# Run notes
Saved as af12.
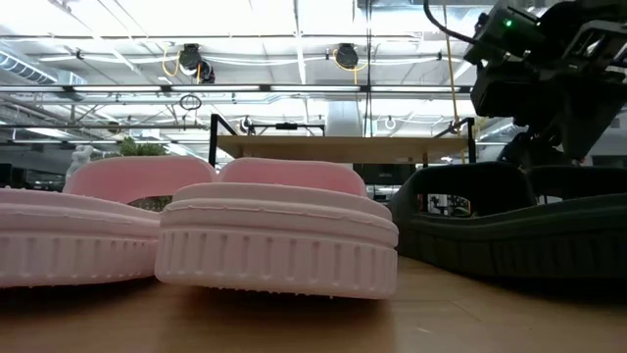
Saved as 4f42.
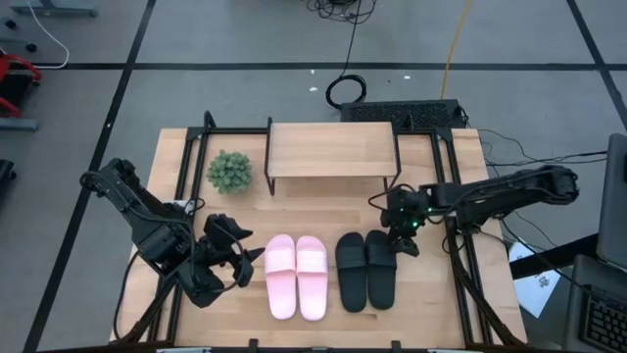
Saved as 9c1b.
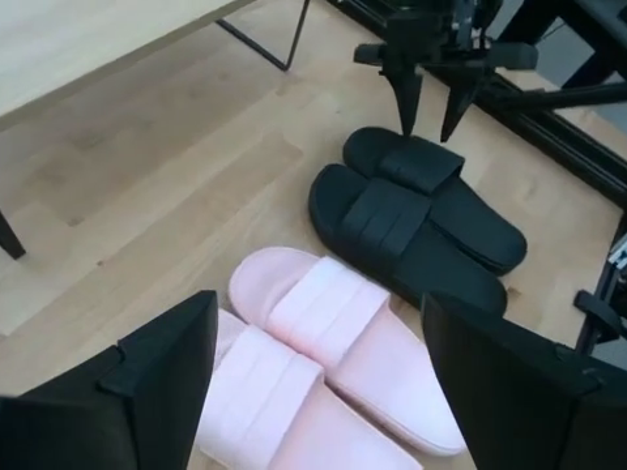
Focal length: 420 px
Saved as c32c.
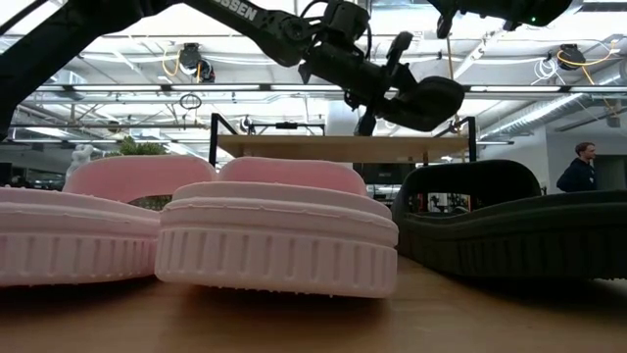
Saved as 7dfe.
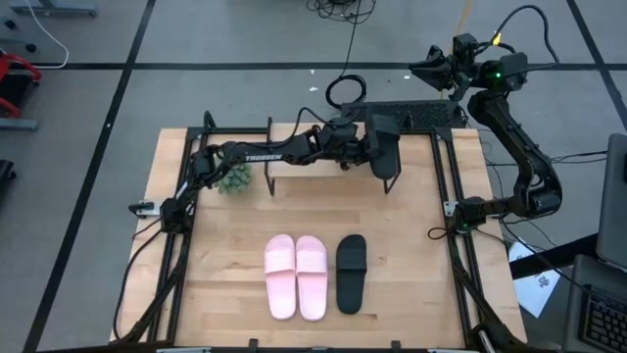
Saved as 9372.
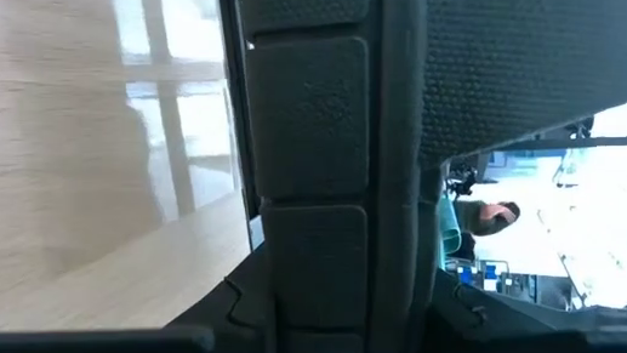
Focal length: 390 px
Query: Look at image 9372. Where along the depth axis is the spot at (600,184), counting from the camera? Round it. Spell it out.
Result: two hundred ninety-seven centimetres
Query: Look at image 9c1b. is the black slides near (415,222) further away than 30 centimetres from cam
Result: yep
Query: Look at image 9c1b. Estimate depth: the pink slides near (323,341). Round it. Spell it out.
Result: thirty-four centimetres
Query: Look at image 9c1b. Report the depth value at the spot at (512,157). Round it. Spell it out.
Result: sixty-two centimetres
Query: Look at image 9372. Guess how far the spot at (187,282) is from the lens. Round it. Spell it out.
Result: fourteen centimetres
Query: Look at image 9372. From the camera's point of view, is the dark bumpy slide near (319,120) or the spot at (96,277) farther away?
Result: the spot at (96,277)
